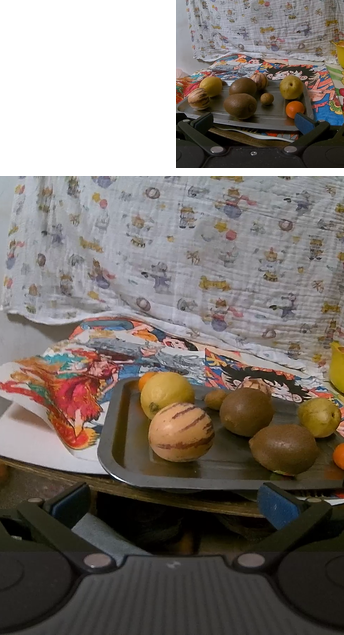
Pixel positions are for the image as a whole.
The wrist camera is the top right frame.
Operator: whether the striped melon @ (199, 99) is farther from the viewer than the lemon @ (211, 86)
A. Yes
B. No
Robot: B. No
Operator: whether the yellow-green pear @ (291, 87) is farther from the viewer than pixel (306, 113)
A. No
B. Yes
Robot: B. Yes
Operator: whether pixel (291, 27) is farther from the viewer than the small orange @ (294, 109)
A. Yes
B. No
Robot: A. Yes
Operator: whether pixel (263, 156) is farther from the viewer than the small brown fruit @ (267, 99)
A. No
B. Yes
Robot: A. No
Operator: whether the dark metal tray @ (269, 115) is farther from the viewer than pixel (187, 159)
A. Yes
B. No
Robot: A. Yes
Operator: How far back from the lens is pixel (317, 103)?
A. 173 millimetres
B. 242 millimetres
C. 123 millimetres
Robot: B. 242 millimetres
